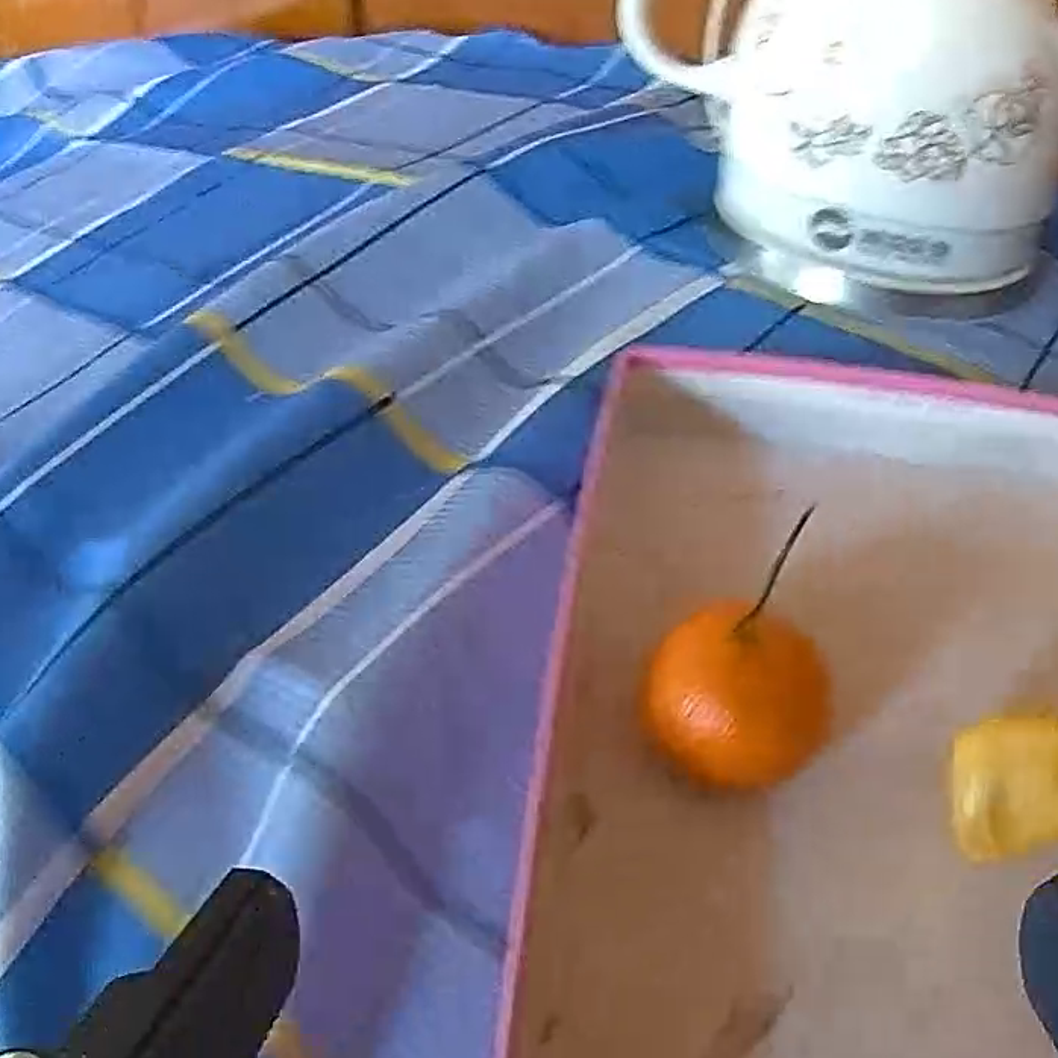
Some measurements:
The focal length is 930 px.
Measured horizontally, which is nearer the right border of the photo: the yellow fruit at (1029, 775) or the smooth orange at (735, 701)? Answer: the yellow fruit
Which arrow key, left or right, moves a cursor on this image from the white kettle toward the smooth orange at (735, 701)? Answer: left
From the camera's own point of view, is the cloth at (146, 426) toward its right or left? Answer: left
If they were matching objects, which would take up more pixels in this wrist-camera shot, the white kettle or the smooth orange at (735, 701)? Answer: the smooth orange
